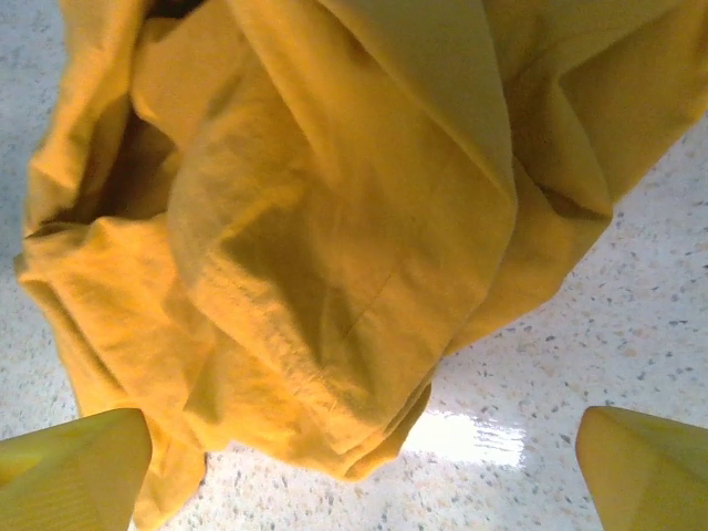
<question>I wonder if the surface at <550, 358> is further away from the camera than the surface at <205, 454>.</question>
<answer>No.</answer>
<question>how far away is the surface at <425, 148> from the camera in this shot
No need to be exact. Answer in a sentence.</question>
<answer>From the viewpoint of this photo, the surface at <425, 148> is 12 cm away.</answer>
<question>What is the depth value of the surface at <477, 385>? No need to be exact. Answer in a sentence.</question>
<answer>The surface at <477, 385> sits 19 cm from the camera.</answer>
<question>The surface at <23, 63>: how much farther than the surface at <126, 92>? No need to be exact. Answer in a sentence.</question>
<answer>Measured from the camera, the surface at <23, 63> sits behind the surface at <126, 92> by 7 cm.</answer>
<question>Could you work out the distance between the surface at <205, 454> and the surface at <477, 385>? No need to be exact. Answer in a sentence.</question>
<answer>The segment joining the surface at <205, 454> and the surface at <477, 385> has a length of 16 cm.</answer>
